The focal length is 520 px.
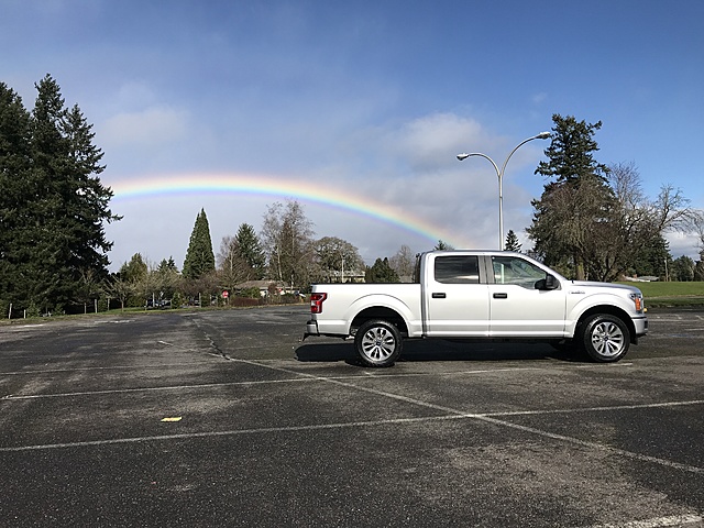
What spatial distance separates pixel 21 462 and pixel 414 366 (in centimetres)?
618

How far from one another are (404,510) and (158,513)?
63.7 inches

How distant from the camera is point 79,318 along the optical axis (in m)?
36.0

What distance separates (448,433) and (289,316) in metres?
23.3

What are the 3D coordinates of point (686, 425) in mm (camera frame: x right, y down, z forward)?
(3381, 1627, 5227)

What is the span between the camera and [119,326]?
23719mm

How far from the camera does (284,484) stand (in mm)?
3867

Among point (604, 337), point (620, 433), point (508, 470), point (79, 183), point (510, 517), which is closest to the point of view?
point (510, 517)

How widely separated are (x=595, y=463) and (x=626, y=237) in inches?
1396

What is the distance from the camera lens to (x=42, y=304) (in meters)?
43.0

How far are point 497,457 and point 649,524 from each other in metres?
1.38

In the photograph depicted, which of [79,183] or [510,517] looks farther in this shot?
[79,183]

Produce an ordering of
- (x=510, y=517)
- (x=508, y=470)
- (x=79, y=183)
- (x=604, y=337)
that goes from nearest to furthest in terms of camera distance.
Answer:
(x=510, y=517), (x=508, y=470), (x=604, y=337), (x=79, y=183)

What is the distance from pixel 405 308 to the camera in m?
9.20

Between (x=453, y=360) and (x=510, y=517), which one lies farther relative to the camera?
(x=453, y=360)

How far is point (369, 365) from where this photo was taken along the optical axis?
9.20 meters

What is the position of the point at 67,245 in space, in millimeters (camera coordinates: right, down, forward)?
(-26292, -1678, 47875)

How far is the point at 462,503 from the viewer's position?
3.50 metres

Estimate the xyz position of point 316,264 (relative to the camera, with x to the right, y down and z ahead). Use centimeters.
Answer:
(-456, 7, 6606)

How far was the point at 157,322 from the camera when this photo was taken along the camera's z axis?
84.4ft

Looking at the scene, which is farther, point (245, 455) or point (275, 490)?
point (245, 455)

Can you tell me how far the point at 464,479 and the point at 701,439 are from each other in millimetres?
2500

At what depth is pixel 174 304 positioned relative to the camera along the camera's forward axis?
55969mm
